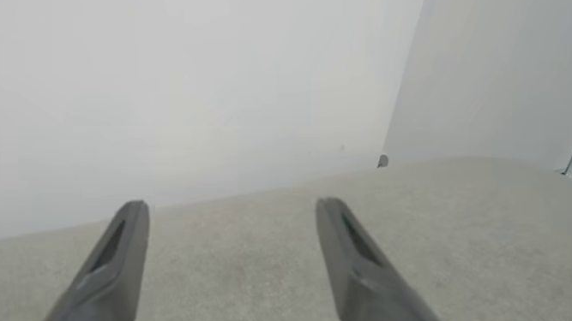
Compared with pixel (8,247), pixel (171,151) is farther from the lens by 22.0 centimetres.
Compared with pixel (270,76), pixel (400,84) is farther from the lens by 15.4 centimetres.
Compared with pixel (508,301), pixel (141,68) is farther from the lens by 14.0 centimetres.
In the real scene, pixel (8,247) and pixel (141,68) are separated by 23.0 centimetres, point to point.
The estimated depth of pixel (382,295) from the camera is 8.1 centimetres.
